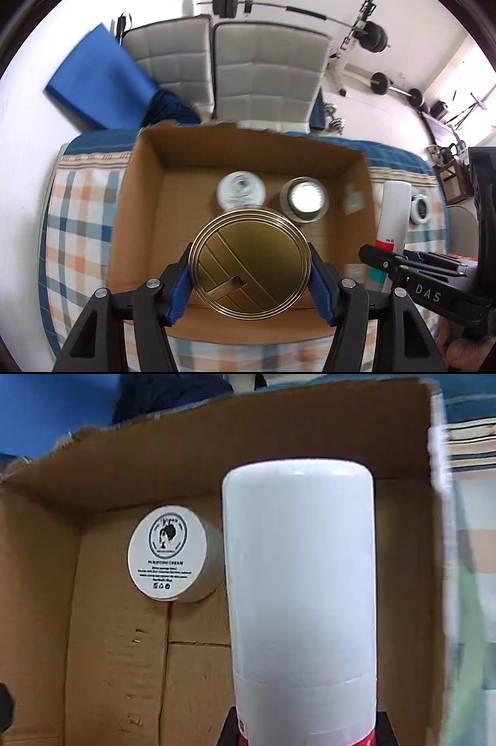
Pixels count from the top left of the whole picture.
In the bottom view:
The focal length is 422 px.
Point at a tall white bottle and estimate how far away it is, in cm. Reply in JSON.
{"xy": [301, 628], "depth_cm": 8.3}
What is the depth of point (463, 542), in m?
0.271
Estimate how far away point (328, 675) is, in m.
0.084
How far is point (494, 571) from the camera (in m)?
0.262
